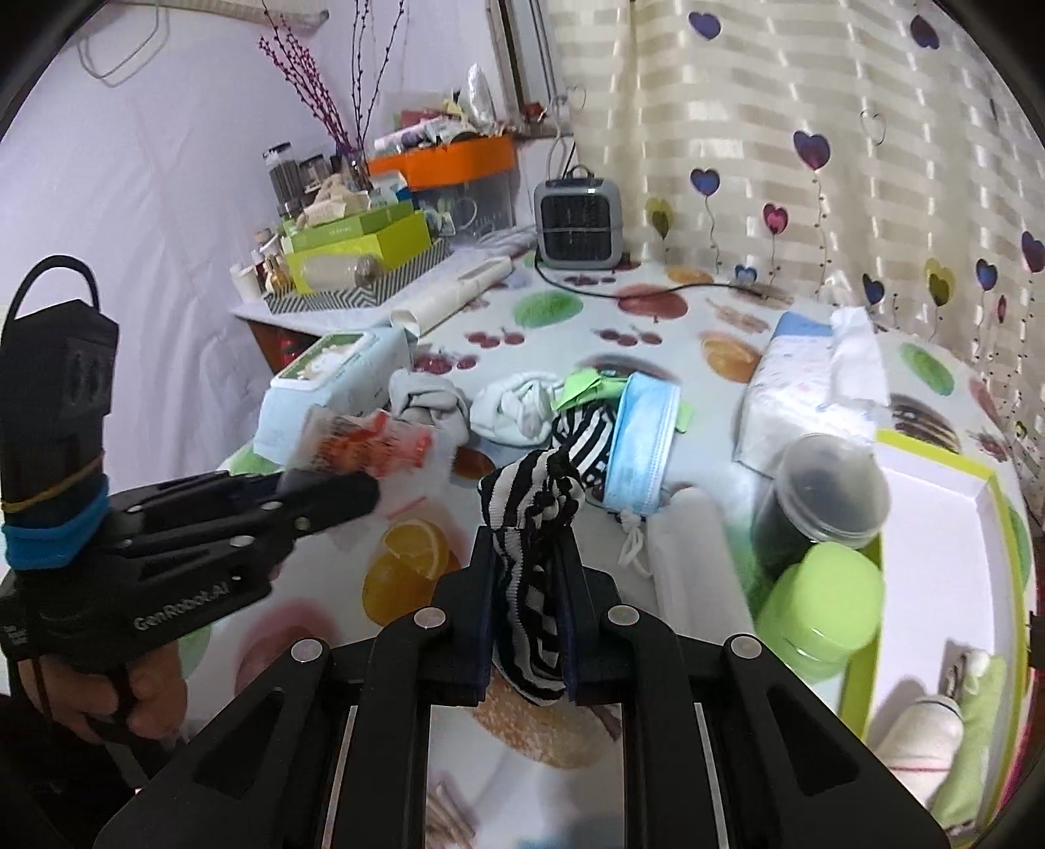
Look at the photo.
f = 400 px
Would the blue mask pack at (x=647, y=411) go between two walls 64 millimetres apart? (Y/N)

Y

What's the range from the camera to the blue mask pack at (x=647, y=411)? A rough figure will do. Write numbers in words.

Two hundred twenty-seven millimetres

depth of the tissue pack at (x=803, y=390)
A rough figure will do. Write numbers in words.

One hundred ninety-two millimetres

